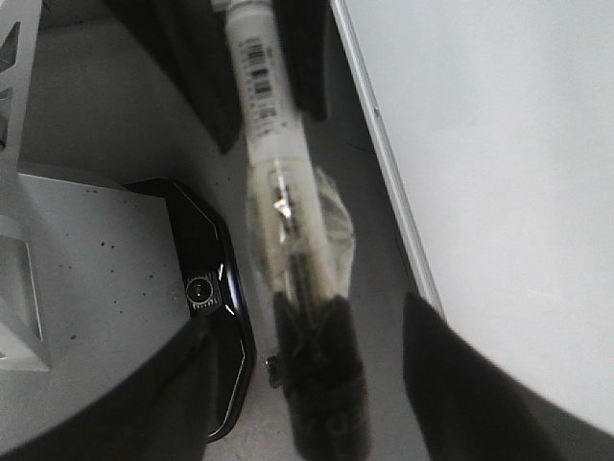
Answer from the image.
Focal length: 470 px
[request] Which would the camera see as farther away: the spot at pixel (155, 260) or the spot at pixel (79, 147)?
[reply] Farther: the spot at pixel (79, 147)
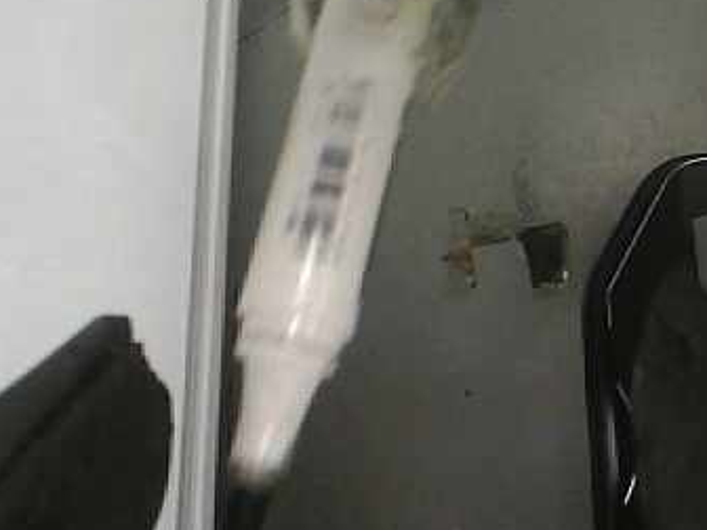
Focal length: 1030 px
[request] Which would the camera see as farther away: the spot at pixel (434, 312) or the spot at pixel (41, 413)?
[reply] Farther: the spot at pixel (434, 312)
